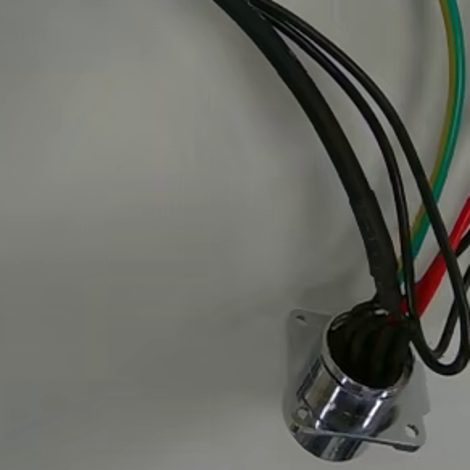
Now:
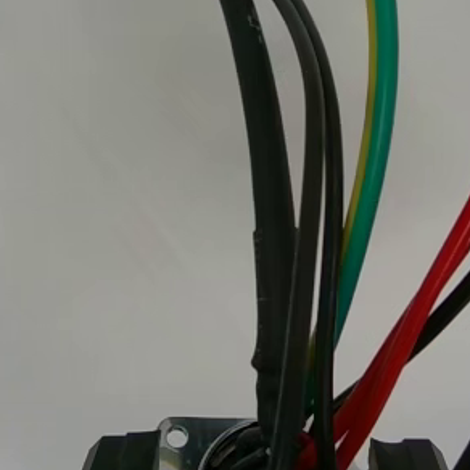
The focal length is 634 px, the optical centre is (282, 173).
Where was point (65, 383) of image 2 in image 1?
out of view
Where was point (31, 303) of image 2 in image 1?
out of view
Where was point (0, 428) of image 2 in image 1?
out of view
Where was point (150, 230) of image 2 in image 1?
out of view
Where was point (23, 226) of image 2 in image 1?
out of view
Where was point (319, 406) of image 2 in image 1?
on the gripper
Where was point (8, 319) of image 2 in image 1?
out of view
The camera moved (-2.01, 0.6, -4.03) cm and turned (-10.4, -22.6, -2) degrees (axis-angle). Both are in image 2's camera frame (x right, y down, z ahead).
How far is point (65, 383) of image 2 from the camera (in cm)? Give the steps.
Same point in image 1: out of view, so can't triangulate
Depth by eye ≈ 35.5 cm
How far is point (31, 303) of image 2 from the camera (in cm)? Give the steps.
Same point in image 1: out of view, so can't triangulate
Depth by eye ≈ 33.1 cm
